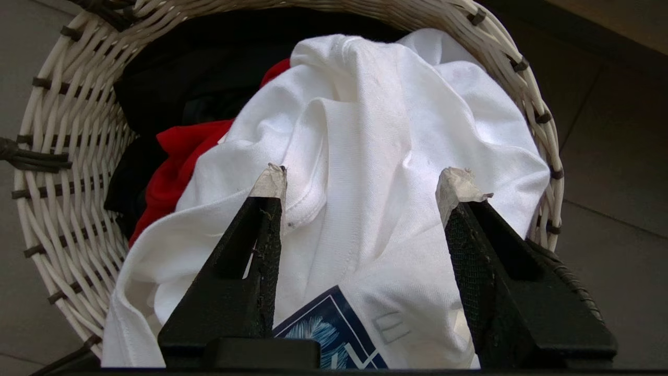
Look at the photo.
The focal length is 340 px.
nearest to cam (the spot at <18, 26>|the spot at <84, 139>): the spot at <84, 139>
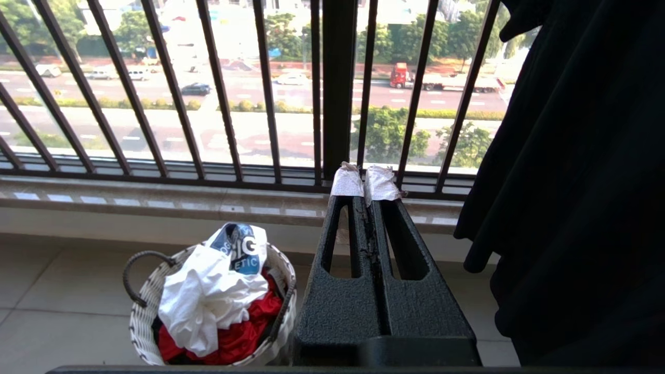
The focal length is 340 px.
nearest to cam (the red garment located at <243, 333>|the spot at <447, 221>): the red garment located at <243, 333>
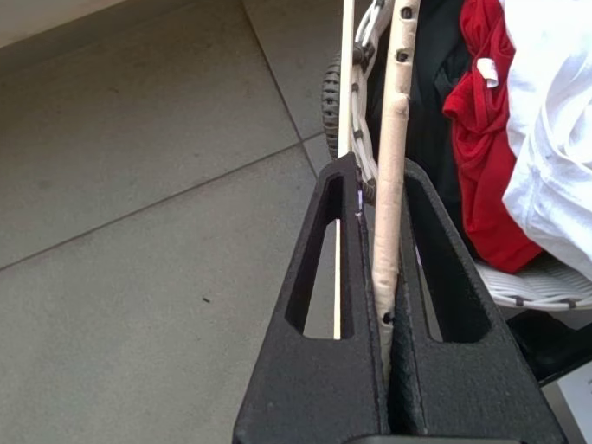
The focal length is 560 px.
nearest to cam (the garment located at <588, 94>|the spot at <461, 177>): the garment located at <588, 94>
